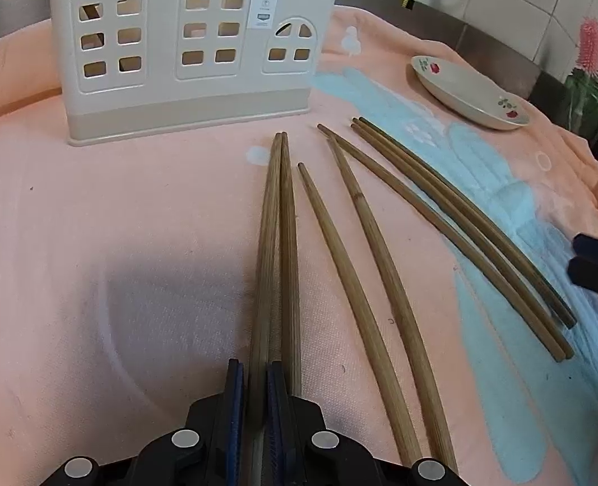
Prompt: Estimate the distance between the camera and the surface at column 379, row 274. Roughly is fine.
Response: 7 inches.

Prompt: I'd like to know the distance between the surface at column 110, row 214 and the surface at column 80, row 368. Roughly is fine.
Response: 3 inches.

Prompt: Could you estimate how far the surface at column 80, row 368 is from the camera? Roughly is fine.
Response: 4 inches.

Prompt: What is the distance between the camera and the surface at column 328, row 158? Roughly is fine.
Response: 9 inches.

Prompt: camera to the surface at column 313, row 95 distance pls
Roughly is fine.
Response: 12 inches.

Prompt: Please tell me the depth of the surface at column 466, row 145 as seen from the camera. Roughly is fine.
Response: 13 inches.

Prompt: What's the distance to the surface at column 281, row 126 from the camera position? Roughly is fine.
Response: 10 inches.

